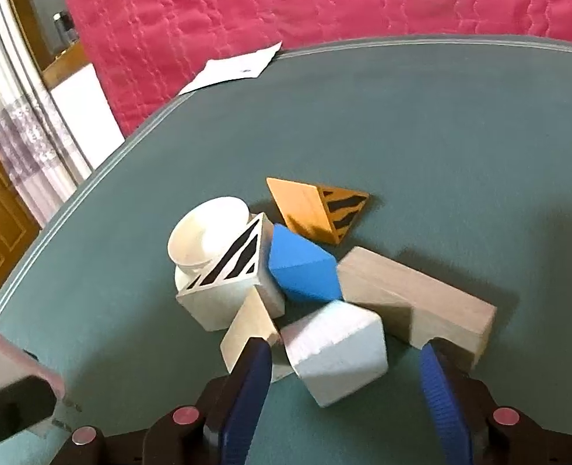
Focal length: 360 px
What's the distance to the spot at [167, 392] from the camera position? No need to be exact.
6 inches

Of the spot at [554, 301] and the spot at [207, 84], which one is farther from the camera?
The spot at [207, 84]

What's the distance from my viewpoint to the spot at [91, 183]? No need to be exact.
15 inches

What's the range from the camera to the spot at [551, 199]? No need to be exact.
6 inches

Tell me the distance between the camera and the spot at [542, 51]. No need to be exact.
11 inches

